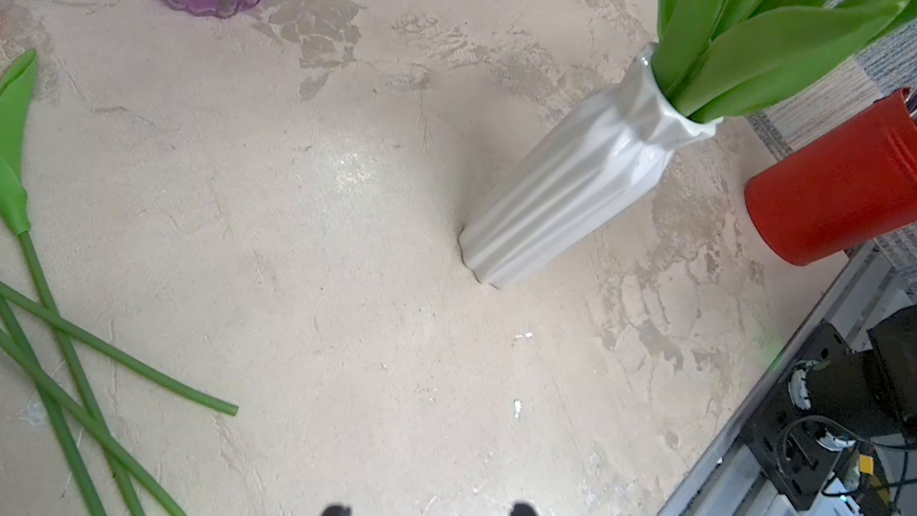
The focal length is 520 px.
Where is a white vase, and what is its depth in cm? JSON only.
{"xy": [595, 164], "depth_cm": 26.9}
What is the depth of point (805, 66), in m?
0.190
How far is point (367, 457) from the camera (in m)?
0.297
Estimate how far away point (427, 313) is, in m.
0.353
